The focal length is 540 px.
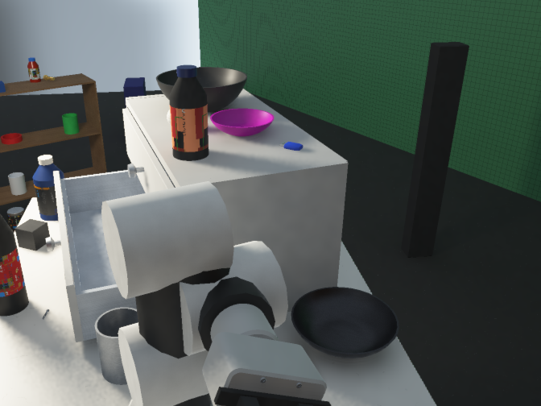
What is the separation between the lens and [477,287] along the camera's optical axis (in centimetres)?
241.7

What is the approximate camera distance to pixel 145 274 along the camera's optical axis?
1.712 ft

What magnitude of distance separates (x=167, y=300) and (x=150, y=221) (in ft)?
0.314

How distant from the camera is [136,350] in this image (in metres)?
0.590

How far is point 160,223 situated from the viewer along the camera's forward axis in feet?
1.726

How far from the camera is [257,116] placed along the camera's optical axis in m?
1.002

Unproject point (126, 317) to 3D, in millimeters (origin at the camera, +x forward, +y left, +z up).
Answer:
(793, 214, -171)

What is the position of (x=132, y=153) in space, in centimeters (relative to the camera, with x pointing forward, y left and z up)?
(111.1, 28.8, 10.4)

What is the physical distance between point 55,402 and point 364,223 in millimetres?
2351

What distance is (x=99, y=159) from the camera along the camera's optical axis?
277.9cm

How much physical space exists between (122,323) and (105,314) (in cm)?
3.6

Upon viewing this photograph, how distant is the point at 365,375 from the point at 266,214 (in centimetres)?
27.8

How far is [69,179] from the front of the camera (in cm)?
116.3

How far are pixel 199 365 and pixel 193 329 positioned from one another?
7.7cm

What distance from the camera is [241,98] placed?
3.848 ft

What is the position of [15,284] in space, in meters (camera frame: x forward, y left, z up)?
(0.884, 0.428, -0.137)

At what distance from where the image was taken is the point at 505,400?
1.834m
